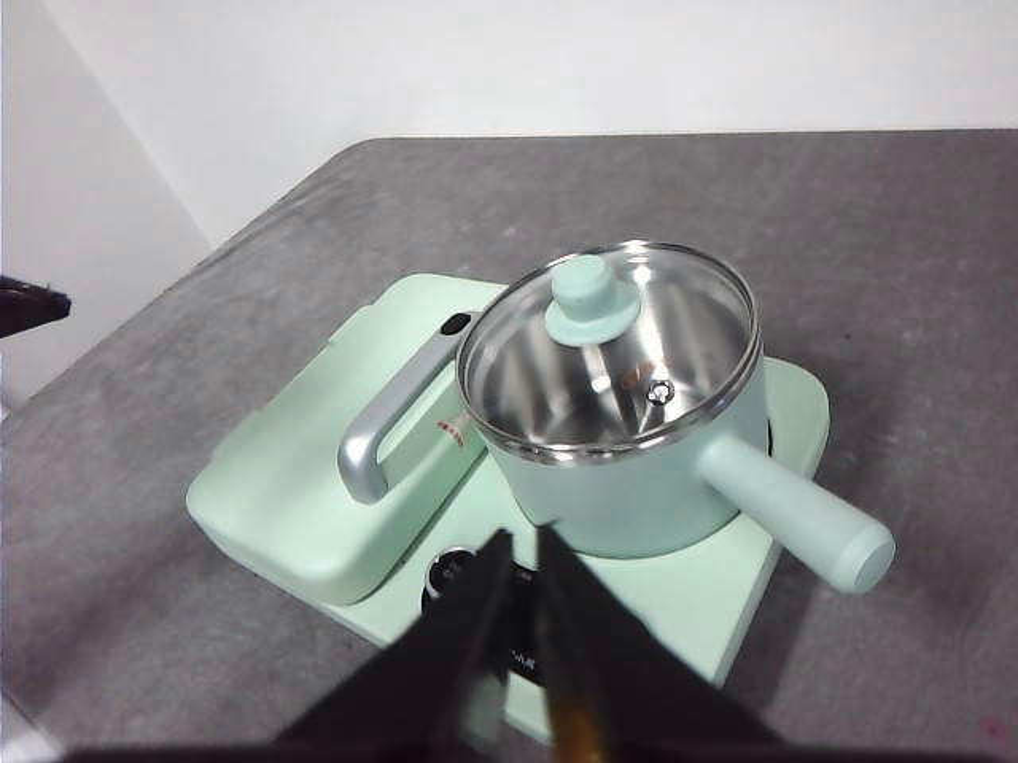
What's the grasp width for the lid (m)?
Around 0.098 metres.
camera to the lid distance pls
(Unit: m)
Around 0.353 metres.
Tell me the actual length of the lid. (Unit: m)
Around 0.150 metres.
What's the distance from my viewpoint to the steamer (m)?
Around 0.327 metres.
